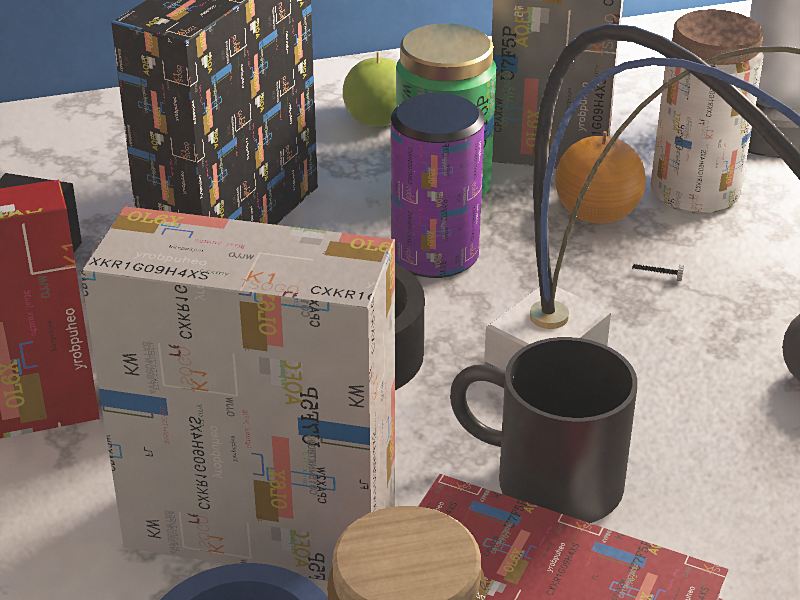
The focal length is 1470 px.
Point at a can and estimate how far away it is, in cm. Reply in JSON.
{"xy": [436, 183], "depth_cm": 102.7}
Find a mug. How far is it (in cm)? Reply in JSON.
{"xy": [554, 446], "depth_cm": 84.2}
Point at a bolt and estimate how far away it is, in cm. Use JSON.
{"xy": [661, 270], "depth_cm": 107.8}
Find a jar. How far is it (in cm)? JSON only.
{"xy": [702, 119], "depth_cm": 109.5}
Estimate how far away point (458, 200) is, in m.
1.04
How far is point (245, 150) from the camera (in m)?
1.06
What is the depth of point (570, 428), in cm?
83.2
